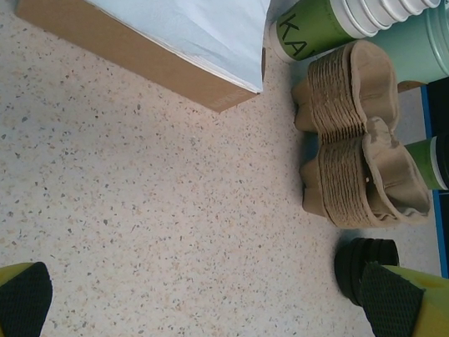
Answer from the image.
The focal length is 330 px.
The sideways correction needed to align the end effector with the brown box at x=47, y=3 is 112 mm left.
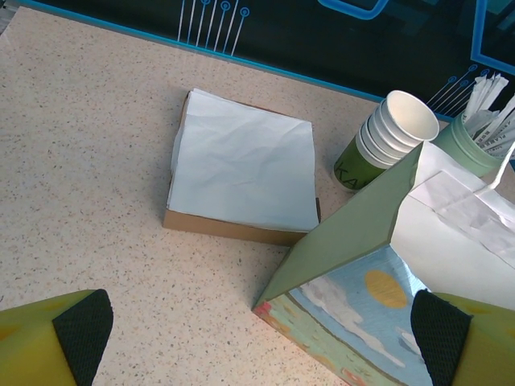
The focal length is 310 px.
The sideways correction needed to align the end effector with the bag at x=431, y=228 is 166 mm right.
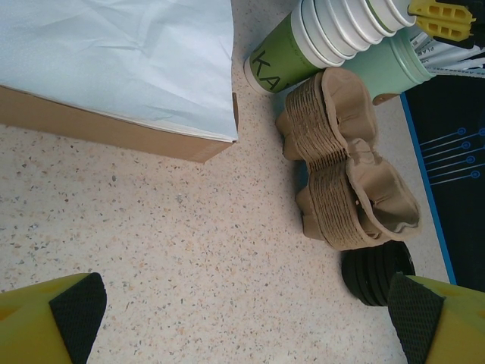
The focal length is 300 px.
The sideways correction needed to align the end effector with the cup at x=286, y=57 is 45 mm right.
